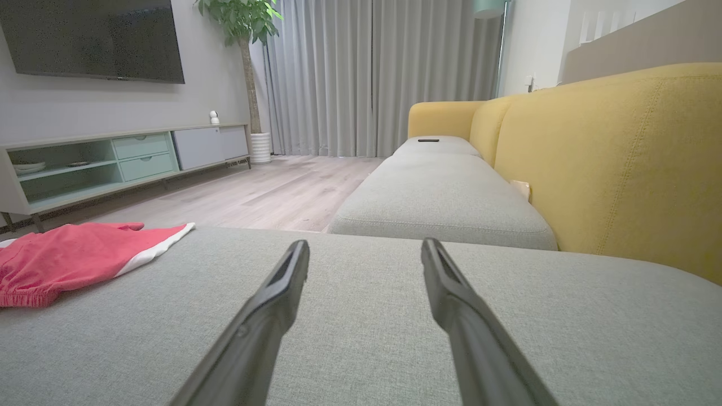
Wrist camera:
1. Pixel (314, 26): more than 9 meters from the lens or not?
no
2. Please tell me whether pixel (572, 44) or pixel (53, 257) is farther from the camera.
pixel (572, 44)
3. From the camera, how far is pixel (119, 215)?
1.78 meters
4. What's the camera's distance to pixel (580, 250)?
0.60 meters
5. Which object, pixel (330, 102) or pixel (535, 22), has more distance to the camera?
pixel (330, 102)
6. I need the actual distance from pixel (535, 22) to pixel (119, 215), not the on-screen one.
3.21 meters
